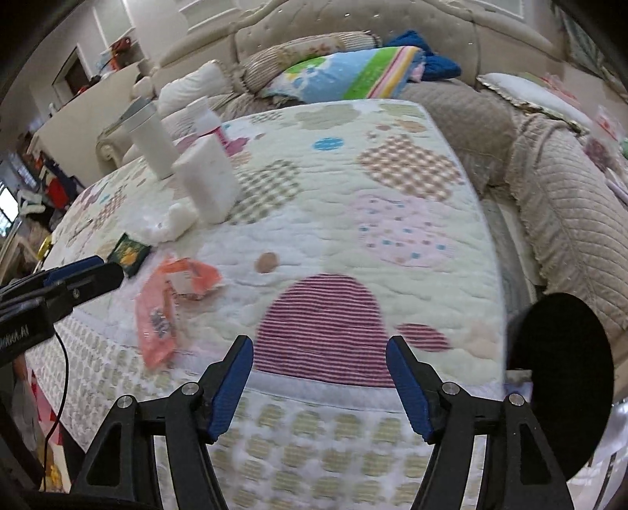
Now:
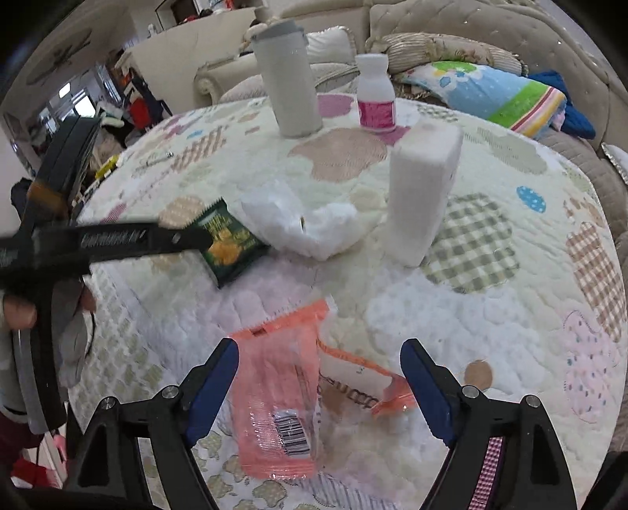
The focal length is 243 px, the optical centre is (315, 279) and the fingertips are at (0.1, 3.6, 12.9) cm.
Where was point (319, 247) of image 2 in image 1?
[168, 232]
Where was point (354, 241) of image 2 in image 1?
[190, 222]
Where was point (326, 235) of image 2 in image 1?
[168, 223]
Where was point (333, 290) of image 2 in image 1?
[182, 252]
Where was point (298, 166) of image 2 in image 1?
[166, 195]
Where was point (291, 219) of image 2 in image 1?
[155, 224]
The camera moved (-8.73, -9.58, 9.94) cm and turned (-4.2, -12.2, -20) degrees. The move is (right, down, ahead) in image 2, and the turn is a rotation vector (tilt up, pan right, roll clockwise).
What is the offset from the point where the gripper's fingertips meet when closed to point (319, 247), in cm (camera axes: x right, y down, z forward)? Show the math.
In image 1: (168, 232)
Lens distortion: too large to triangulate
Depth by eye: about 15.9 cm
Right of the camera = (x - centre x) * depth / focal length = (319 - 315) * 15.9 / 243 = 0.3 cm
Down from the camera = (y - centre y) * depth / focal length = (247 - 279) * 15.9 / 243 = -2.1 cm
Offset = (right, down, depth) - fingertips = (0.3, -2.1, 15.9) - (0.1, 3.6, 12.9) = (0.2, -5.7, 3.0) cm
Would closing now pinch that exact spot? no
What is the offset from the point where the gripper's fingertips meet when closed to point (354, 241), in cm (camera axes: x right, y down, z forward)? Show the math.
In image 1: (190, 222)
Lens distortion: too large to triangulate
Depth by eye: about 17.4 cm
Right of the camera = (x - centre x) * depth / focal length = (354 - 315) * 17.4 / 243 = 2.8 cm
Down from the camera = (y - centre y) * depth / focal length = (241 - 279) * 17.4 / 243 = -2.7 cm
Offset = (right, down, depth) - fingertips = (2.8, -2.7, 17.4) - (0.1, 3.6, 12.9) = (2.7, -6.3, 4.5) cm
Would closing now pinch that exact spot? no
